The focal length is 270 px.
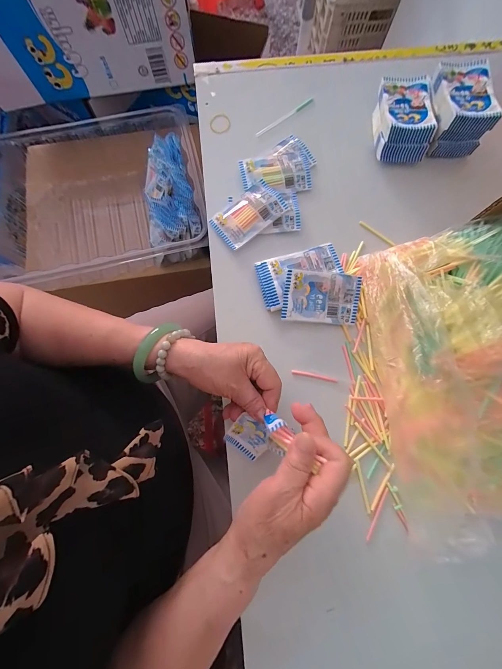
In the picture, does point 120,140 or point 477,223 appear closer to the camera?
point 477,223

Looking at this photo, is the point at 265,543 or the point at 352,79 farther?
the point at 352,79

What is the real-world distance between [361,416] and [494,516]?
0.547 ft

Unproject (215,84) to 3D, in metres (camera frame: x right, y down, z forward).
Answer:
(-0.063, -0.435, 0.447)

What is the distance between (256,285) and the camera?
1.303 feet

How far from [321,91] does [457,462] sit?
1.917ft

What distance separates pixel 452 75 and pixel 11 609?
0.711 meters

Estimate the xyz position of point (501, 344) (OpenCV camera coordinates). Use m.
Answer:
(0.253, 0.009, 0.282)

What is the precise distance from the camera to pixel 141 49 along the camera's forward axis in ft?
1.833

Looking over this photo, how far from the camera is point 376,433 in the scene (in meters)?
0.356

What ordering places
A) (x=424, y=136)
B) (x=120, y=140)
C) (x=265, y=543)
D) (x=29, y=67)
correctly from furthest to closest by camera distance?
1. (x=120, y=140)
2. (x=29, y=67)
3. (x=424, y=136)
4. (x=265, y=543)

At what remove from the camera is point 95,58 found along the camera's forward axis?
0.561 meters

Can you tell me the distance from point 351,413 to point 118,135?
875 mm

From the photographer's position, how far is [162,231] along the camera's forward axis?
56.9 cm

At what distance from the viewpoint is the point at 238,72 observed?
1.483ft

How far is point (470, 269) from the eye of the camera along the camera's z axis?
1.117ft

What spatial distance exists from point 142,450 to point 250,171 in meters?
0.405

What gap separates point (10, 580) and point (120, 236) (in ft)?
2.279

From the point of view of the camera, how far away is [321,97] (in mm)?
444

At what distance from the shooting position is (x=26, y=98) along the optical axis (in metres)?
0.587

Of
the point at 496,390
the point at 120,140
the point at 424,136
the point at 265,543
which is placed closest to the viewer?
the point at 265,543

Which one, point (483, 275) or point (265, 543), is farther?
point (483, 275)

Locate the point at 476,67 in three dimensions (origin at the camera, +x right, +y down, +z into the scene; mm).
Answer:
(322, -383, 375)
